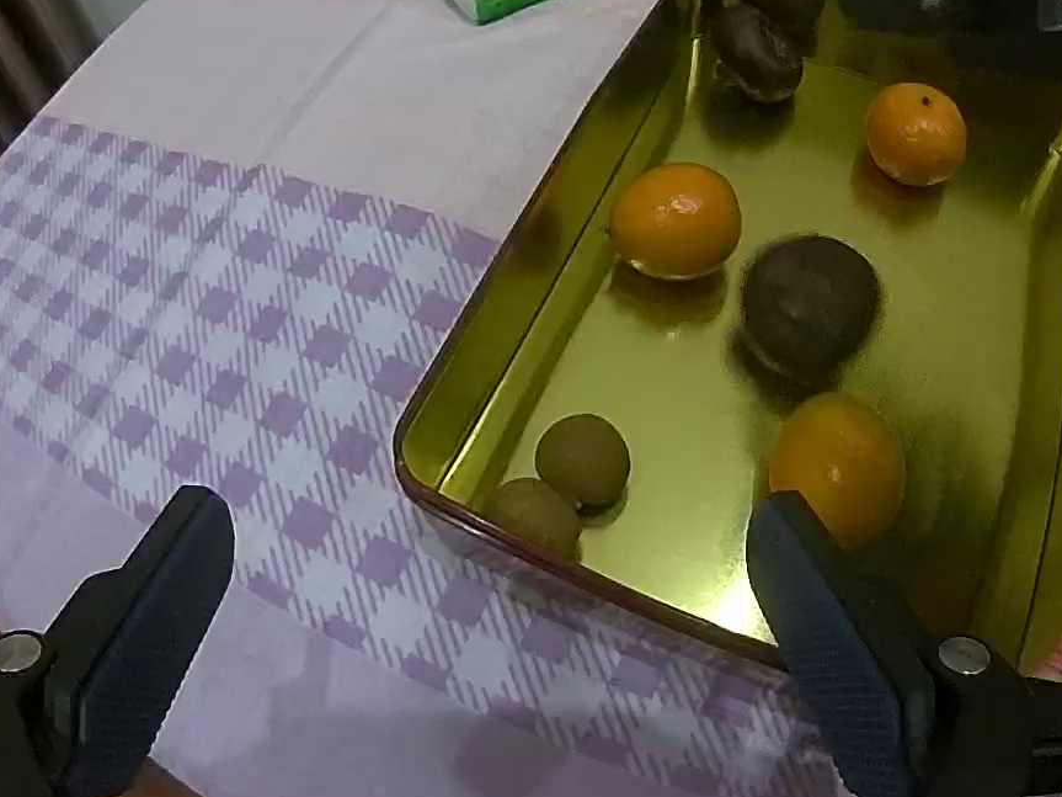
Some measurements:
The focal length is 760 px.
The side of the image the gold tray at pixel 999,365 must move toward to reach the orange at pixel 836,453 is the left.
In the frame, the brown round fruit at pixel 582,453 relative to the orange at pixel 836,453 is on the left.
